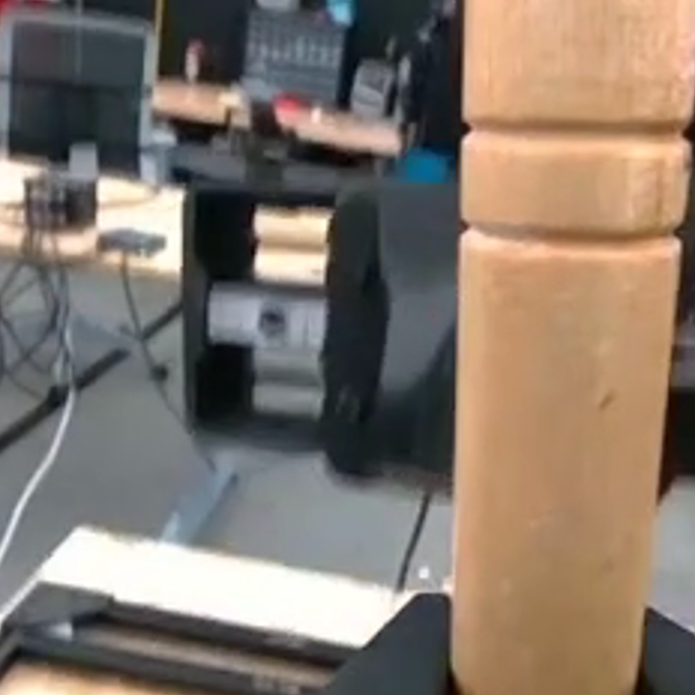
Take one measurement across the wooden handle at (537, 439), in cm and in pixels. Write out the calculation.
Real span ≈ 1.6 cm
Endpoints: (460, 434), (660, 449)
Span in the image = √((660 - 460)² + (449 - 434)²) = 201 px
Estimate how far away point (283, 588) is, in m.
0.807
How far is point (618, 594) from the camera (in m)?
0.079
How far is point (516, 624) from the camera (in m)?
0.079
